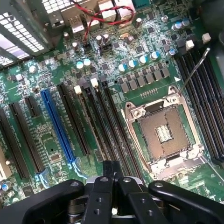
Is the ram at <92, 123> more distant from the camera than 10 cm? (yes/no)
yes
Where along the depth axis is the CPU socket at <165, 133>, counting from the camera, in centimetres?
22.9 cm
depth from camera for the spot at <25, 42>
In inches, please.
6.7 in
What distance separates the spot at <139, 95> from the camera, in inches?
8.9 in
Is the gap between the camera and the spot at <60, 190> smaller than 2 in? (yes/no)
no
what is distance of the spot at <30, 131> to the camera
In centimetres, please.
21.7 cm
